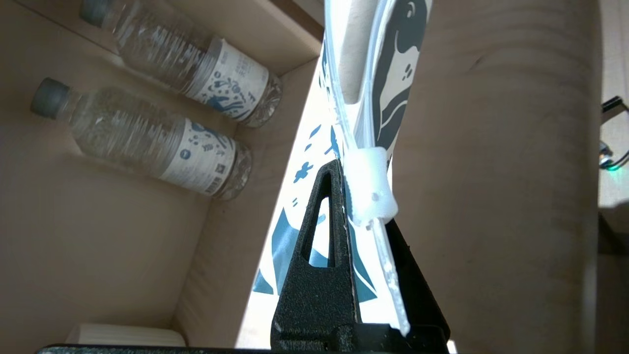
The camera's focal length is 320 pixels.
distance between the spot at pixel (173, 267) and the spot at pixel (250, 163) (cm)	15.7
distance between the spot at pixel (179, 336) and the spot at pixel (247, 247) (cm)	12.5
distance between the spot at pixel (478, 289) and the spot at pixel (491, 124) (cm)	8.6
